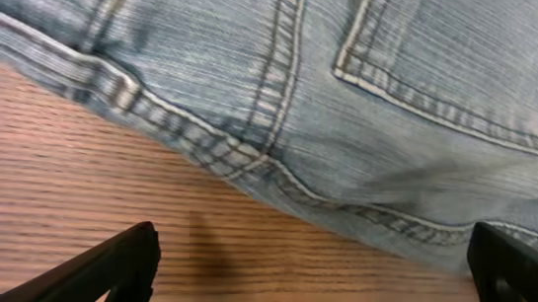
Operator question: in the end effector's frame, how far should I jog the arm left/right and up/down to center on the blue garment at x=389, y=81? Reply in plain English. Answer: The in-plane displacement from the gripper axis to the blue garment at x=389, y=81 amounts to 3.6 centimetres right and 2.3 centimetres up.
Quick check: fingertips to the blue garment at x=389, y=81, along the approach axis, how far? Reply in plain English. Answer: Only counting the approach direction, the blue garment at x=389, y=81 is forward of the fingertip plane by 7.8 centimetres.
